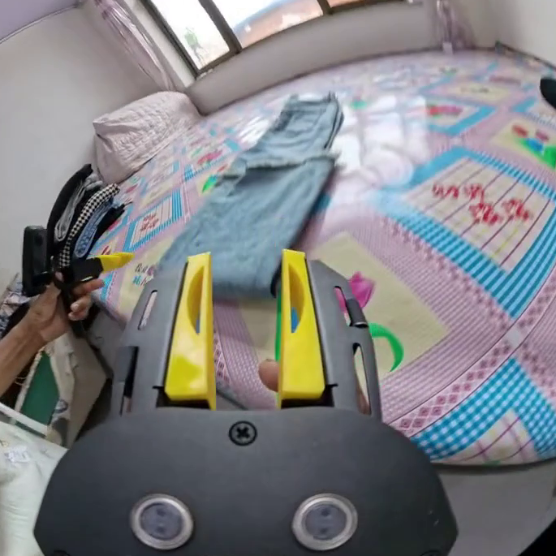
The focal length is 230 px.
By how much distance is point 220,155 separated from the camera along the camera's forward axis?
28.41 inches

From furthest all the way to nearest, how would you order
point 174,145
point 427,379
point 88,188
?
point 174,145
point 88,188
point 427,379

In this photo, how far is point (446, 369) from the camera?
16.4cm

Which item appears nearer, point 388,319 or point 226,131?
point 388,319

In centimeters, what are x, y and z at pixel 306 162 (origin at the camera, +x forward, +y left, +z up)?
(37.8, -5.4, 20.2)

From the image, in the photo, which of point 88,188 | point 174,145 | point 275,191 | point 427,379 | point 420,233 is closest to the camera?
point 427,379

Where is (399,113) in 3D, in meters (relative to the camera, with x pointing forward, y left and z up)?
(0.452, -0.322, 0.404)

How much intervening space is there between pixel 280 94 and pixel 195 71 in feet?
3.818

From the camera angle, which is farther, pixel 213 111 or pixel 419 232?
pixel 213 111

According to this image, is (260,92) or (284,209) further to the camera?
(260,92)

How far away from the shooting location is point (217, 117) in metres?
1.347

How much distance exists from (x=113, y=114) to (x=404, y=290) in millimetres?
2064

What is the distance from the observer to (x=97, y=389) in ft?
3.406

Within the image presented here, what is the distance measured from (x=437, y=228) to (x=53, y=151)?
2262mm

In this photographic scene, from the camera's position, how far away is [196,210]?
515 mm

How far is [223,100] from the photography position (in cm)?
155.7

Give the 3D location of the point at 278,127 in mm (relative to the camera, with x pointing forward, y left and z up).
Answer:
(559, -9, 415)

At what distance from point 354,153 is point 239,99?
67.81 inches

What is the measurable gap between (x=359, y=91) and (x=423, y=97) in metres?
0.284

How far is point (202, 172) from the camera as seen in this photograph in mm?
680

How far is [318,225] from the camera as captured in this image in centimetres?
32.1

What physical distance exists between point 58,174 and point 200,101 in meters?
1.350

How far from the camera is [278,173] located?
40.1 cm
